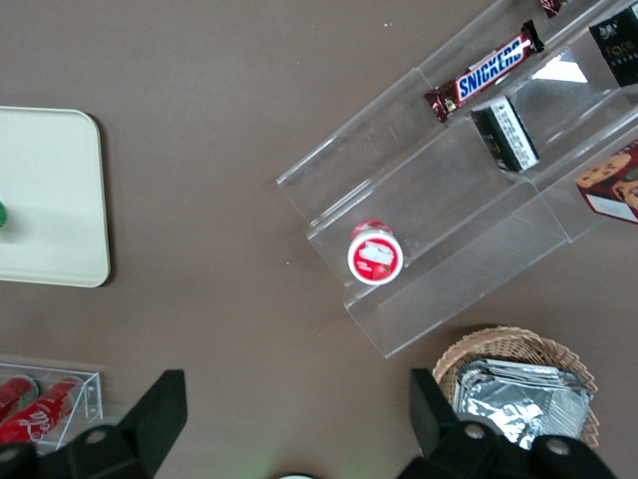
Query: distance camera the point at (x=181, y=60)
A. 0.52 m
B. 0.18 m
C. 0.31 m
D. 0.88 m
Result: A
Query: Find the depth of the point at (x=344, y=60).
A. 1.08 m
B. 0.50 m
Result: B
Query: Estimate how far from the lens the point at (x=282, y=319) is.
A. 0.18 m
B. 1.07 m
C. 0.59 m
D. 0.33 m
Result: C
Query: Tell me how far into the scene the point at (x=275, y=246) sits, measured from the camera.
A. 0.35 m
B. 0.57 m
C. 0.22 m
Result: B
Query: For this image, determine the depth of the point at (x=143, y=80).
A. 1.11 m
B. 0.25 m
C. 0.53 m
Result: C
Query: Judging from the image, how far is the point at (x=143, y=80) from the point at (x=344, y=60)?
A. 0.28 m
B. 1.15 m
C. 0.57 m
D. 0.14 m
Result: A
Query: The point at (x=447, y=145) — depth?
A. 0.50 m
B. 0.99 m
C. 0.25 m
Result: A
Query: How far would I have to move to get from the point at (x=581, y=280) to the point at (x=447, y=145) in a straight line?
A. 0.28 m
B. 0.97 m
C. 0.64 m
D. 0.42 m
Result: A
